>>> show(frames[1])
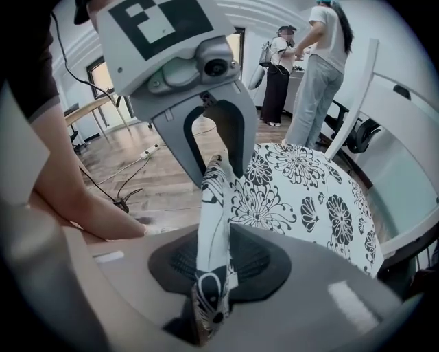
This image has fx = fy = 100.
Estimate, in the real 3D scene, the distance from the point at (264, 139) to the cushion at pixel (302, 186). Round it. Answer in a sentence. It comes to 112 cm.
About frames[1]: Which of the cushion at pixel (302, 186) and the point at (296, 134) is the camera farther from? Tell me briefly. Probably the point at (296, 134).
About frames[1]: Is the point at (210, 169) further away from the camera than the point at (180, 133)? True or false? true
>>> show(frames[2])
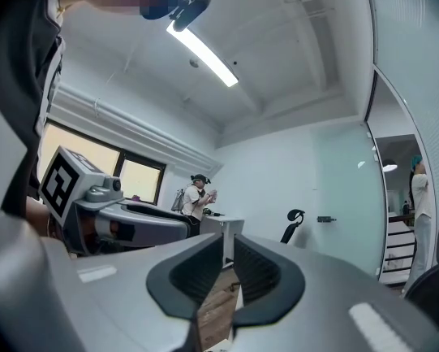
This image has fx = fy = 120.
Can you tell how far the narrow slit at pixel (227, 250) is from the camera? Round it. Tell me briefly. 198 cm from the camera.
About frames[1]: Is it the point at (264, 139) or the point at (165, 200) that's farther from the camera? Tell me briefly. The point at (264, 139), I'd say.
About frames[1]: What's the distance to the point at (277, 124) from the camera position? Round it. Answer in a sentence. It's roughly 144 cm from the lens.
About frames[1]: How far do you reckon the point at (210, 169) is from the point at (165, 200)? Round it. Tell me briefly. approx 64 cm
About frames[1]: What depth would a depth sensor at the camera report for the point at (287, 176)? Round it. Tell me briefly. Approximately 19 cm.
